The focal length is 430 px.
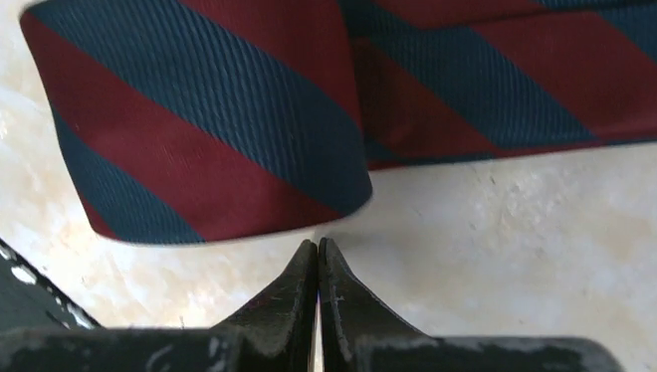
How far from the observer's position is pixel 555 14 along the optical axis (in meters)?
0.115

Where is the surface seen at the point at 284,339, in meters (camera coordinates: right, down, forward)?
(-0.007, 0.025, 0.069)

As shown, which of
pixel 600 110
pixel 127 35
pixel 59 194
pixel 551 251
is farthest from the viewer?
pixel 59 194

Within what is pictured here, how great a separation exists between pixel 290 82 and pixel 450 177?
0.072 metres

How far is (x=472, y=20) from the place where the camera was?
12.1cm

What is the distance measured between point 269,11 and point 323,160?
0.101 feet

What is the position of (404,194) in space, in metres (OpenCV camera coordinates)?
(0.025, 0.003, 0.142)

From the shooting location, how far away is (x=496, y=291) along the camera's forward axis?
0.143 meters

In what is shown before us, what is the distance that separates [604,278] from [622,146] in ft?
0.138

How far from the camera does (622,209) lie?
0.128 m

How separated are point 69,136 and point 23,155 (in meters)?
0.101

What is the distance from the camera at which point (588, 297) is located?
13.7 centimetres

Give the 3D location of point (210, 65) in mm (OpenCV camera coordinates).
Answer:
(-23, -23, 83)

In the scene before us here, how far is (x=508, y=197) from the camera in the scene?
135 mm

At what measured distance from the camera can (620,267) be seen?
5.22 inches

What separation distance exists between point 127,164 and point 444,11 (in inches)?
3.67

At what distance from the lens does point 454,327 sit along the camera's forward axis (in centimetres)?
15.0

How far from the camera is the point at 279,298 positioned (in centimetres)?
9.2

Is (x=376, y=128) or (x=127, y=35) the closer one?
(x=127, y=35)

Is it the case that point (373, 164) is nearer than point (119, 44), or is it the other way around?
point (119, 44)

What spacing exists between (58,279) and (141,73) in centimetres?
14.4

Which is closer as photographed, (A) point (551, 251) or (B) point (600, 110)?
(B) point (600, 110)

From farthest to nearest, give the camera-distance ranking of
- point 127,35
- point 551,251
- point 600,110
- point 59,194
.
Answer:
point 59,194
point 551,251
point 600,110
point 127,35
